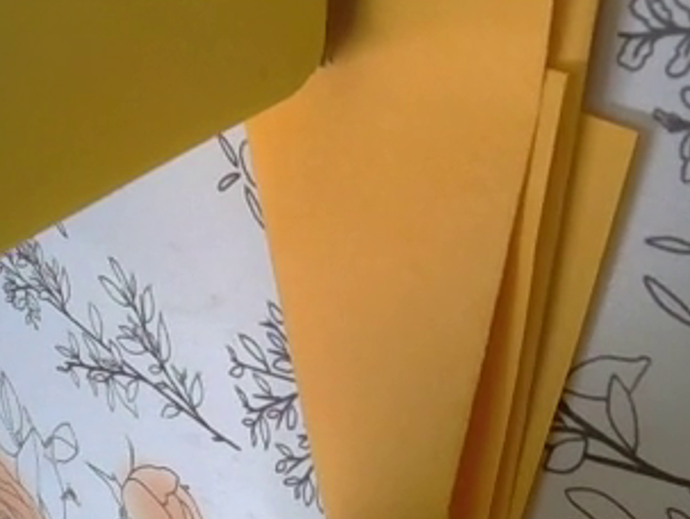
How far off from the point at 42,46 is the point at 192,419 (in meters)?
0.066

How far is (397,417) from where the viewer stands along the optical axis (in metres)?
0.081

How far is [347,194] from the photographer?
0.078 meters

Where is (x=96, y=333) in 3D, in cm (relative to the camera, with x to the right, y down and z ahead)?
(-3.5, 1.0, 12.3)

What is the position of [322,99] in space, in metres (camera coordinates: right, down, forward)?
(-0.002, -0.014, 0.077)

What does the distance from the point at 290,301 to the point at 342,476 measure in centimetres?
1.8

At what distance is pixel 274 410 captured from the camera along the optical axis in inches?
3.96

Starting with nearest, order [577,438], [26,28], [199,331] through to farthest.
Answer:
[26,28], [577,438], [199,331]

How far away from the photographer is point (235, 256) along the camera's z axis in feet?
0.325

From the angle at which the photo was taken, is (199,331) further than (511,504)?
Yes

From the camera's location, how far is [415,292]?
0.076 metres

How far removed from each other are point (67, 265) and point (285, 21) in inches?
2.68

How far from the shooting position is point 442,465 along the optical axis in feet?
0.259

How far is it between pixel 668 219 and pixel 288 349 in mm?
45

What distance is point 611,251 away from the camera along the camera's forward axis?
0.068m

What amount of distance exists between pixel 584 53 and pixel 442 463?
0.037 metres

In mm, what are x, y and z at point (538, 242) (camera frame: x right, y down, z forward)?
(15, -1, 69)

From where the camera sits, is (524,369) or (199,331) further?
(199,331)

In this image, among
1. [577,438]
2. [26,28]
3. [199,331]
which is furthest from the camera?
[199,331]

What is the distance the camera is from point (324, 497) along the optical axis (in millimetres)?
90

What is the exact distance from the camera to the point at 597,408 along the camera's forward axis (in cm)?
7.2

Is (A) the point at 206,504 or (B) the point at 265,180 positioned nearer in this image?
(B) the point at 265,180
